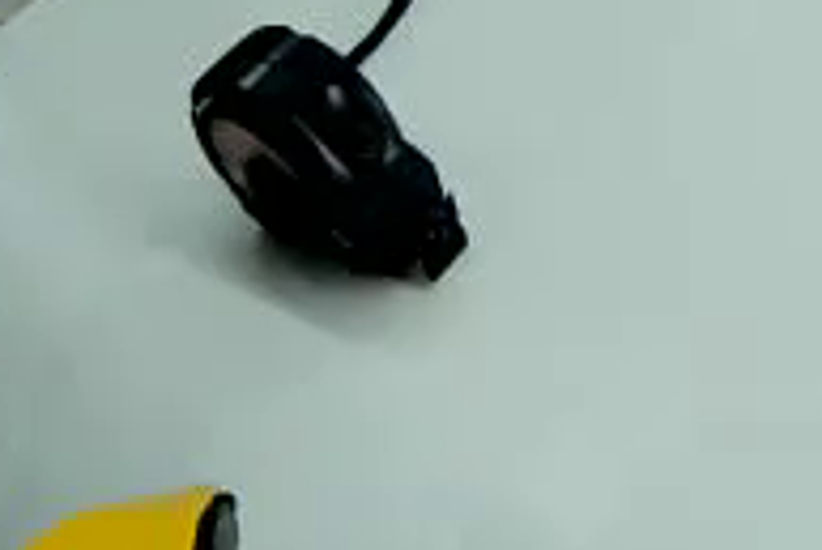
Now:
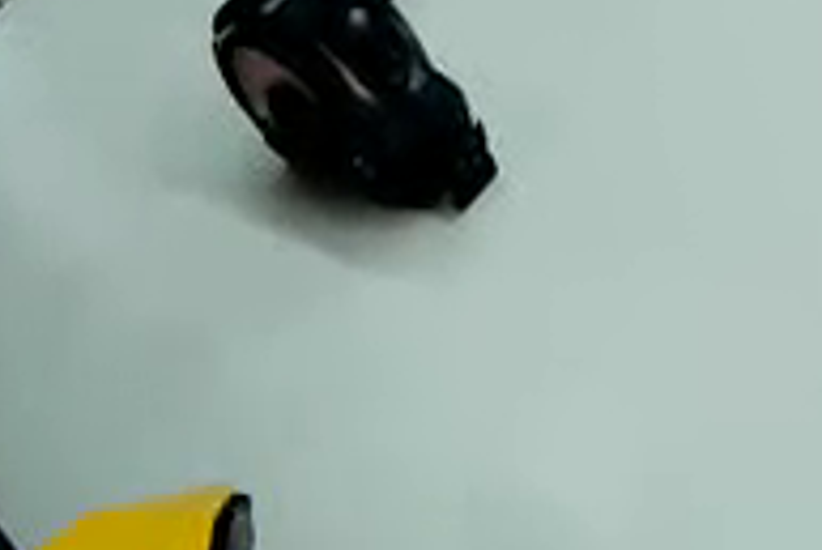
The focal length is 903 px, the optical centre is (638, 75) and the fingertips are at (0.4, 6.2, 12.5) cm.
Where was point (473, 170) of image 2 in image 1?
[443, 241]
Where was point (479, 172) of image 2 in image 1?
[450, 243]
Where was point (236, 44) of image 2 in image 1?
[214, 116]
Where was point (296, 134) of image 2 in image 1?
[273, 204]
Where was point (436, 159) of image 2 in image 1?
[409, 230]
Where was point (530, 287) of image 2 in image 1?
[512, 344]
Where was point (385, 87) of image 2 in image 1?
[360, 163]
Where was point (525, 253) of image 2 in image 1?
[507, 311]
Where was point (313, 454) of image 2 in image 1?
[298, 501]
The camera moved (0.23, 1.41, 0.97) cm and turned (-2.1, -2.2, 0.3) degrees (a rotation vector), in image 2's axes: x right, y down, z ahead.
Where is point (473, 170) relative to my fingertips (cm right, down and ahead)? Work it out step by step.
In image 1: (443, 241)
Lens distortion: small
Corrected for the turn = (443, 241) rotated by (2.1, 2.2, -0.3) degrees = (481, 207)
Disparity in y = 207 - 170 = 37 px
Pixels from centre = 207 - 75 = 132 px
Depth = (focal length * move down - pixels from centre * move ahead) / disparity = (903 * 1.41 - 132 * 0.97) / 37 = (1273.23 - 128.04) / 37 = 1145.19 / 37 = 31.0 cm
Right of the camera = (x - centre x) * depth / focal length = (473 - 638) * 31.0 / 903 = -5.7 cm
Down from the camera = (y - centre y) * depth / focal length = (170 - 75) * 31.0 / 903 = 3.3 cm
From the fingertips = (right, down, depth) - fingertips = (-5.7, 3.3, 31.0) - (0.4, 6.2, 12.5) = (-6.1, -2.9, 18.5) cm
Between the fingers? no
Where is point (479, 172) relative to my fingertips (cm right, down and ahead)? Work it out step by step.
In image 1: (450, 243)
Lens distortion: small
Corrected for the turn = (450, 243) rotated by (2.1, 2.2, -0.3) degrees = (488, 209)
Disparity in y = 209 - 172 = 37 px
Pixels from centre = 209 - 75 = 134 px
Depth = (focal length * move down - pixels from centre * move ahead) / disparity = (903 * 1.41 - 134 * 0.97) / 37 = (1273.23 - 129.98) / 37 = 1143.25 / 37 = 30.9 cm
Right of the camera = (x - centre x) * depth / focal length = (479 - 638) * 30.9 / 903 = -5.4 cm
Down from the camera = (y - centre y) * depth / focal length = (172 - 75) * 30.9 / 903 = 3.3 cm
From the fingertips = (right, down, depth) - fingertips = (-5.4, 3.3, 30.9) - (0.4, 6.2, 12.5) = (-5.8, -2.9, 18.4) cm
Between the fingers? no
